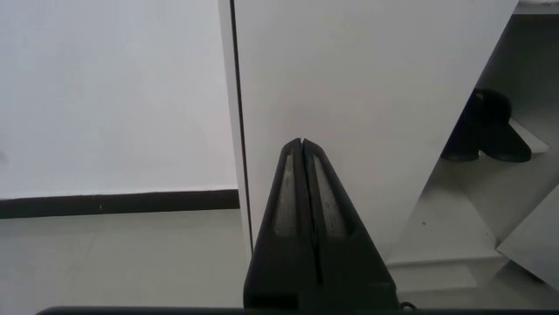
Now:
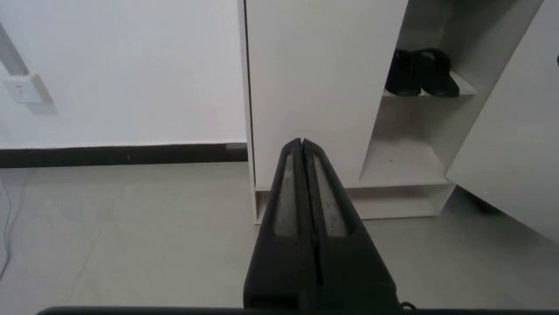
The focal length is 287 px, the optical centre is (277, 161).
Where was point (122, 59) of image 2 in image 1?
[82, 97]
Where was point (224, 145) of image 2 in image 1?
[216, 192]
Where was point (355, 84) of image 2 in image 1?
[395, 159]
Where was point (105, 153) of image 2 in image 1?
[71, 203]
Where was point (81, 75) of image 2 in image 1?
[31, 117]
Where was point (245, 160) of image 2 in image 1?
[238, 206]
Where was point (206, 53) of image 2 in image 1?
[189, 90]
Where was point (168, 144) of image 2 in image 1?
[147, 192]
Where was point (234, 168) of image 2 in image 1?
[228, 219]
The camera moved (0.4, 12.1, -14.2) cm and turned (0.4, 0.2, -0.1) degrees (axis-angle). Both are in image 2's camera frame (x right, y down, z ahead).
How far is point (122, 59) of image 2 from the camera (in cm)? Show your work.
In image 1: (82, 97)
Lens distortion: small
With the camera's turn undone = (82, 97) rotated by (-0.4, -0.2, 0.1) degrees = (81, 99)
Disparity in x = 81 - 122 = -41 px
Pixels from centre = 81 - 277 = -196 px
Depth = (focal length * move right - pixels from centre * move ahead) / disparity = (287 * 0.4 - (-196) * (-14.2)) / (-41) = (114.8 - 2783.2) / (-41) = -2668.4 / (-41) = 65.1 cm
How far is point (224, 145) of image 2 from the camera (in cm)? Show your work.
In image 1: (216, 192)
Lens distortion: small
With the camera's turn undone = (216, 192) rotated by (-0.4, -0.2, 0.1) degrees = (215, 194)
Disparity in y = 194 - 145 = 49 px
Pixels from centre = 194 - 161 = 33 px
Depth = (focal length * move down - pixels from centre * move ahead) / disparity = (287 * 12.1 - 33 * (-14.2)) / 49 = (3472.7 - (-468.6)) / 49 = 3941.3 / 49 = 80.4 cm
